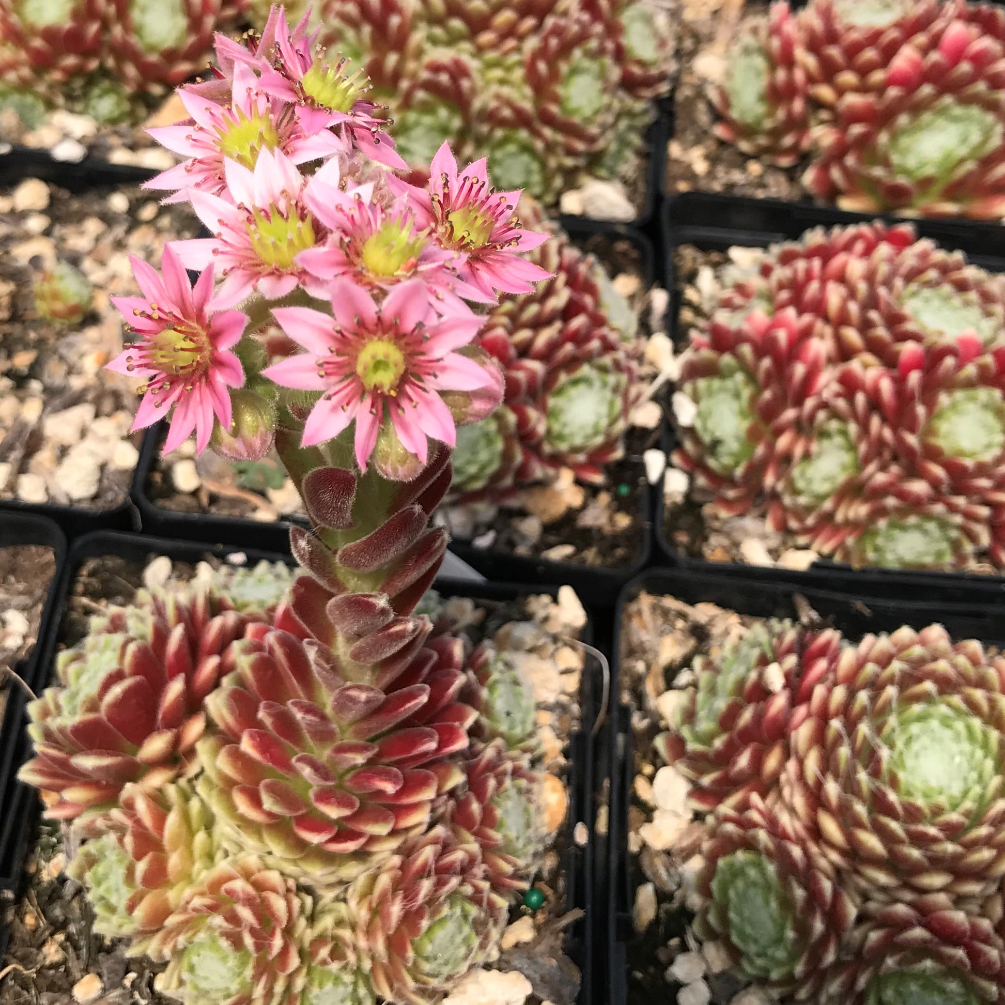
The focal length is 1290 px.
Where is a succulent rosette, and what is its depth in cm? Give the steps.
Pixel: (331, 751)
Edge pixels: (209, 801), (458, 702)
Apparent size = √((458 - 209)² + (801 - 702)²) = 268 px
Real size ≈ 3.8 cm
Distance from the camera = focal length × real size / apparent size = 1290 × 3.8 / 268 = 18.3 cm
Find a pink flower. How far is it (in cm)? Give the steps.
Pixel: (380, 366)
Edge pixels: (265, 370), (491, 380)
Apparent size = √((491 - 265)² + (380 - 370)²) = 226 px
Real size ≈ 2.5 cm
Distance from the camera = focal length × real size / apparent size = 1290 × 2.5 / 226 = 14.3 cm
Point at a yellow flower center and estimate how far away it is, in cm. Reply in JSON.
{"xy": [334, 86], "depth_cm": 15.5}
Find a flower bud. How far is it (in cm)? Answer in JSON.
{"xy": [247, 424], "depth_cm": 14.6}
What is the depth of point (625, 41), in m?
0.297
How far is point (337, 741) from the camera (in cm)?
18.0
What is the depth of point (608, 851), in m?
0.217
